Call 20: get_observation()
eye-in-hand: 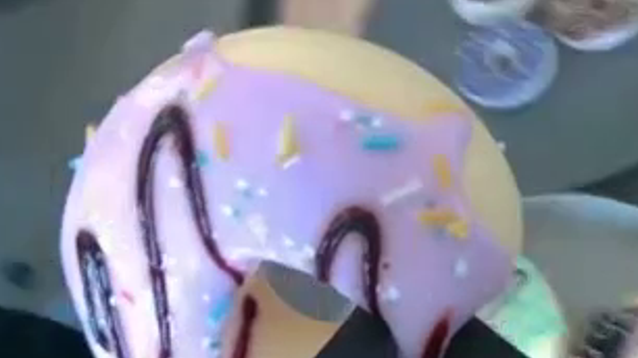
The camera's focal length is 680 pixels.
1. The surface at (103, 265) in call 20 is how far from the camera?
Approximately 0.118 metres
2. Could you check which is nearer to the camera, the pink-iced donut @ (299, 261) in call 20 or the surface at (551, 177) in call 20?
The pink-iced donut @ (299, 261) in call 20
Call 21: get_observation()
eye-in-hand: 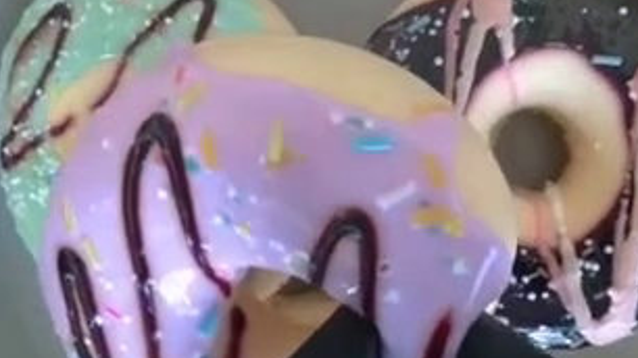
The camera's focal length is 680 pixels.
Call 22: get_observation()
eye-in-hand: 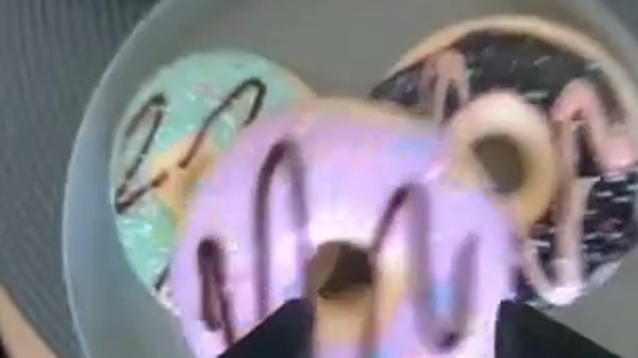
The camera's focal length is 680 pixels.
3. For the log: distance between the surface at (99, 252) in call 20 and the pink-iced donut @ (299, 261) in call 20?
Approximately 0.039 metres
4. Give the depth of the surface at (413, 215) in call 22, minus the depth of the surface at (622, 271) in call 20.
-0.131 metres
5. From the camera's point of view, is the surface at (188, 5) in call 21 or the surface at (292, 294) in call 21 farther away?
The surface at (188, 5) in call 21
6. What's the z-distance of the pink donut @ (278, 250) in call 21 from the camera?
Approximately 0.097 metres
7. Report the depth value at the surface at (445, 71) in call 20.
Approximately 0.377 metres
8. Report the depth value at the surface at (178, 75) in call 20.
Approximately 0.112 metres
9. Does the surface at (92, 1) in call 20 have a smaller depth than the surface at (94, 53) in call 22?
No
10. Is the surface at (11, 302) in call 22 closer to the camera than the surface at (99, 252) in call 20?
No
